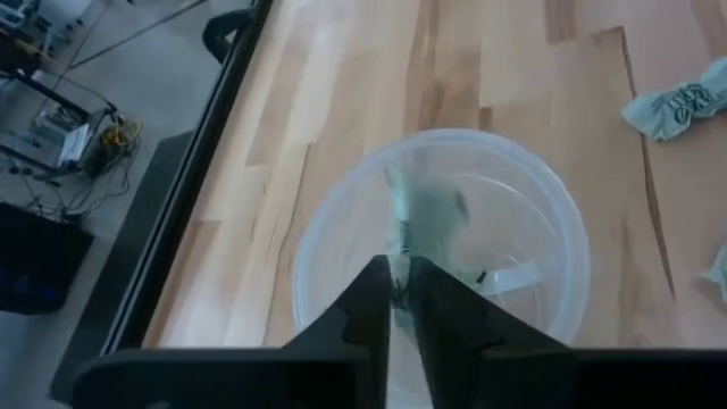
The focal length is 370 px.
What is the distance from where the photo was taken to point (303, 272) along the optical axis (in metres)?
0.149

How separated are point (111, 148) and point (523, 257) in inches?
119.89

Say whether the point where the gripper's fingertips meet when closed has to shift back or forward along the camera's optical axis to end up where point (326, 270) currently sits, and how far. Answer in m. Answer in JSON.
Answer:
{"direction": "forward", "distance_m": 0.046}

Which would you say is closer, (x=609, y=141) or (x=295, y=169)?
(x=609, y=141)

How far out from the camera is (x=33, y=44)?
134.45 inches

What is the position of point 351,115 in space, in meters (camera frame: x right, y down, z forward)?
(-0.013, -0.077, 0.307)

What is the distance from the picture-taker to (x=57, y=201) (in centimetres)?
249.1

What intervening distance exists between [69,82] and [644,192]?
15.000 feet

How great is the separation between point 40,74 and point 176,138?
2.231 m

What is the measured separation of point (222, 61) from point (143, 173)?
6.915ft

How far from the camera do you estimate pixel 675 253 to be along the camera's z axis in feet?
0.533

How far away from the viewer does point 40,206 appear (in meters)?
2.510

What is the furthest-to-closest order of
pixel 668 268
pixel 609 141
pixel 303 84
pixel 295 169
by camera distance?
1. pixel 303 84
2. pixel 295 169
3. pixel 609 141
4. pixel 668 268

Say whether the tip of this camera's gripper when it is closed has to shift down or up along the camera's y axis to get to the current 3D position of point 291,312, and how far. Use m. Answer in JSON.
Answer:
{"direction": "down", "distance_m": 0.052}

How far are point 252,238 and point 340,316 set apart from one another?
0.246m

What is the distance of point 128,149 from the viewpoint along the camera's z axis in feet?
8.076

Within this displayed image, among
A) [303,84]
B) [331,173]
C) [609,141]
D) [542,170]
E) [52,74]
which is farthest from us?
[52,74]

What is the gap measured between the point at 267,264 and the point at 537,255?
18.7 centimetres

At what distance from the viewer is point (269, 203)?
0.307 metres

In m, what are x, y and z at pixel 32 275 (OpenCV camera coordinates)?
(-1.748, 0.354, 1.903)

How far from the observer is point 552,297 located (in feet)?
0.582

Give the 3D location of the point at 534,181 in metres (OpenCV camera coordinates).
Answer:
(0.055, -0.009, 0.121)

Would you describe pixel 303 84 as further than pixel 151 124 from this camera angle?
No

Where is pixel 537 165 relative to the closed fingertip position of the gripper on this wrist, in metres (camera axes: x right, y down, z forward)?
(0.047, -0.033, 0.013)

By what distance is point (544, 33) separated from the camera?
0.250 meters

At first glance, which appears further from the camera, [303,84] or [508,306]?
[303,84]

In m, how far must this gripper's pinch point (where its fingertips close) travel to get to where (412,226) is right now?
0.019
